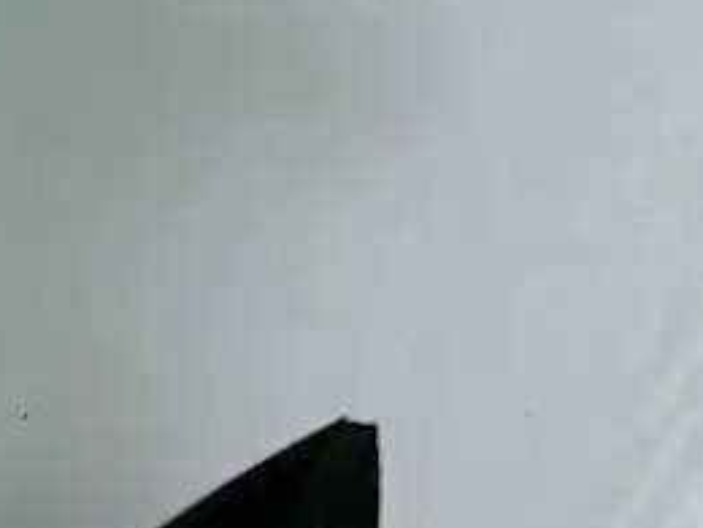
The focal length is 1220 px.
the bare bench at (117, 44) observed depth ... 11.1 inches
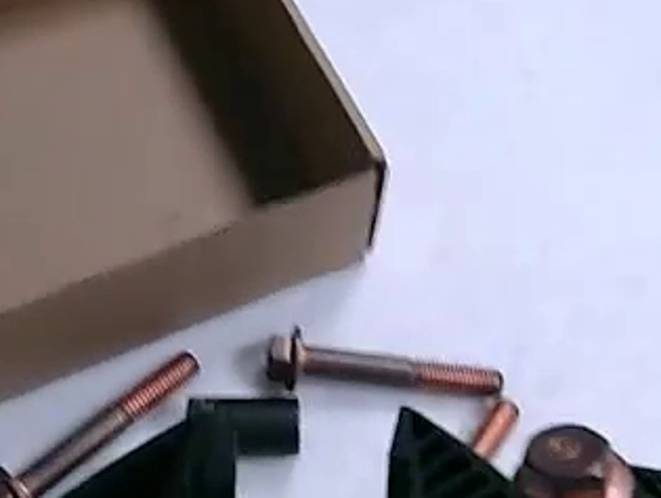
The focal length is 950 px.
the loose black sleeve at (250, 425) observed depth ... 11.4 inches
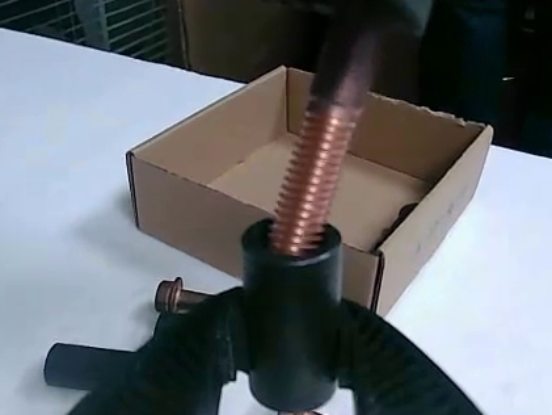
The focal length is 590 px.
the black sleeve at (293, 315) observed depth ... 4.9 inches
